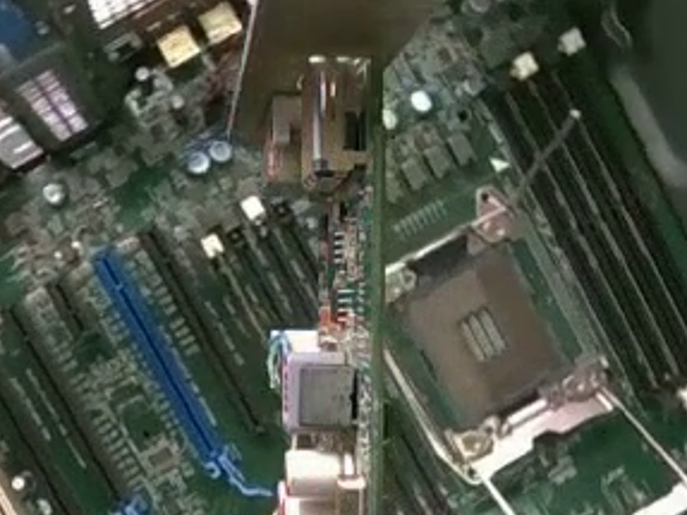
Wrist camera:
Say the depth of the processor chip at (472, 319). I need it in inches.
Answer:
I'd say 14.7 in.
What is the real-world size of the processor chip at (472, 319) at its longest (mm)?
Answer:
It comes to about 68 mm.
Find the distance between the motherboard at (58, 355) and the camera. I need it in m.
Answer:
About 0.371 m from the camera.
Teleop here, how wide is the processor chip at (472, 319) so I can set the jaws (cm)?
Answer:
Roughly 4.9 cm.
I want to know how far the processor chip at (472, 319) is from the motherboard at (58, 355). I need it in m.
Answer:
Around 0.164 m, point to point.
